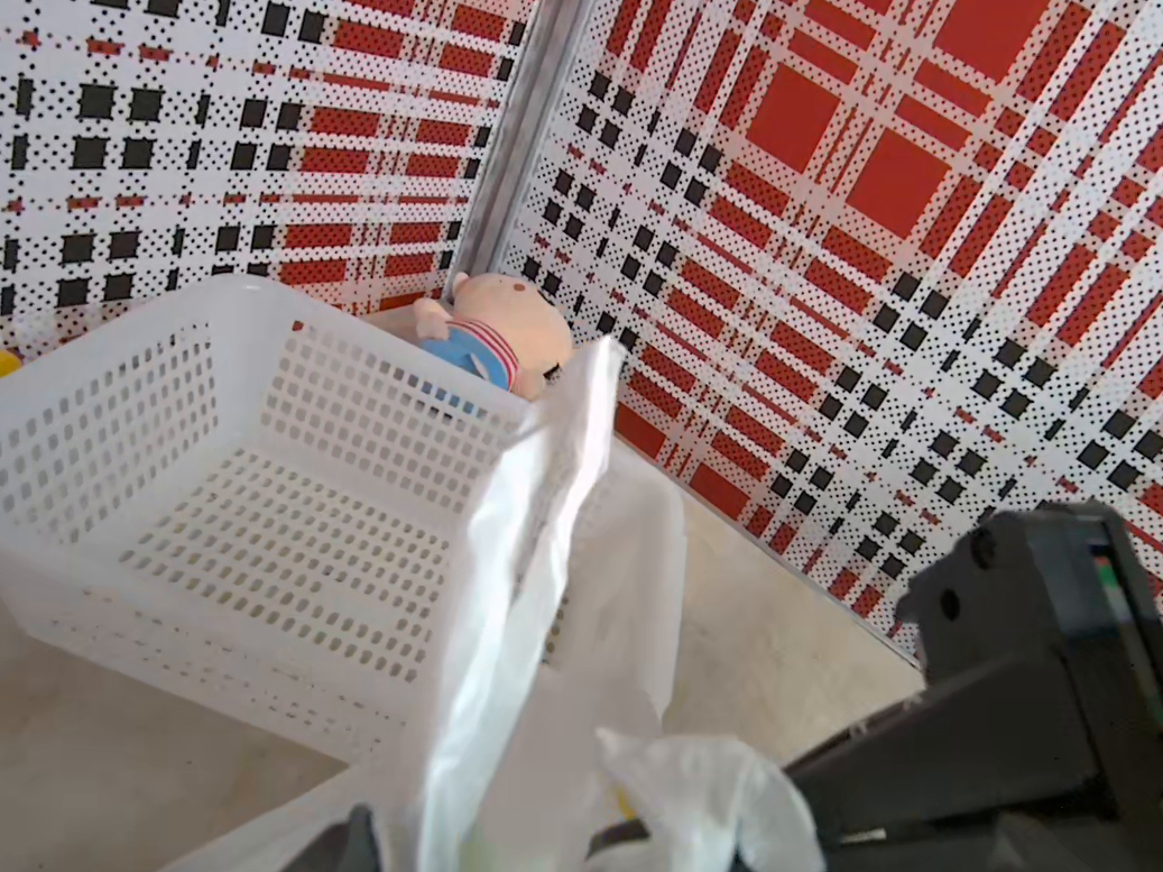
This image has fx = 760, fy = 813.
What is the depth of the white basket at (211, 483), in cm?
45.3
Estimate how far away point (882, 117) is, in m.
0.68
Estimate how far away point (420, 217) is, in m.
0.79
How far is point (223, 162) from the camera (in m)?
0.57
